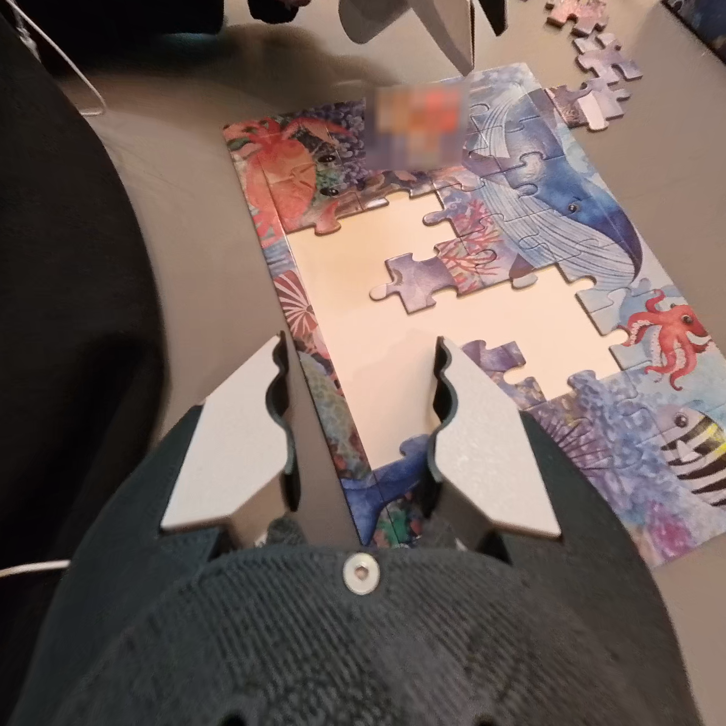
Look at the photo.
How far is the surface at (641, 326) from me, looking through this camera (mm)? Use a full sentence. Answer: The surface at (641, 326) appears at a camera distance of 169 millimeters.
whether the surface at (178, 44) is farther from the viewer than the surface at (678, 464) Answer: Yes
Need the closer of the surface at (460, 205) and the surface at (326, 397) to the camera. Use a full sentence. Answer: Weighing the surface at (460, 205) against the surface at (326, 397) for camera distance, the nearer is the surface at (326, 397).
Compute the depth of the surface at (143, 42) in camera coordinates. Use mm. Use a full sentence. Answer: In this image, the depth of the surface at (143, 42) is roughly 203 millimeters.
quick q: the surface at (598, 12) under 96 millimeters from the cam? Answer: No
distance the surface at (678, 464) and the surface at (143, 42)
Use mm. Use a full sentence. Answer: The Euclidean distance from the surface at (678, 464) to the surface at (143, 42) measures 405 millimeters.
